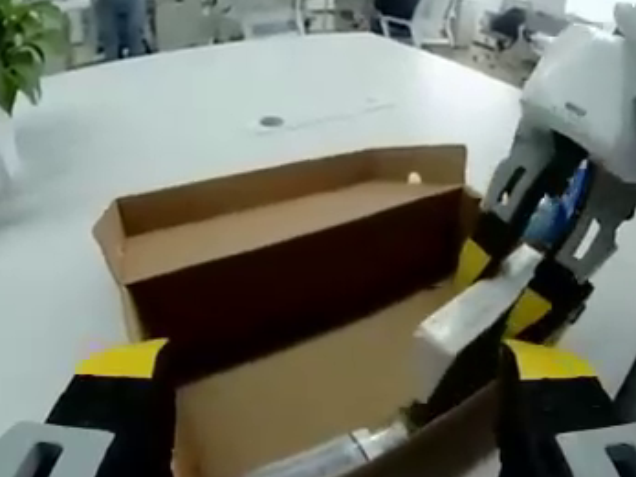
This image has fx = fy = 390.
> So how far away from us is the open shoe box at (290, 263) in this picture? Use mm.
Its depth is about 279 mm.
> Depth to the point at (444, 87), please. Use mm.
819 mm, roughly.
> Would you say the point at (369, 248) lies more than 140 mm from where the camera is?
yes
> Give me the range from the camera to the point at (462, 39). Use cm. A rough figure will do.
Around 407 cm.
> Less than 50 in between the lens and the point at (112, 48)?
no
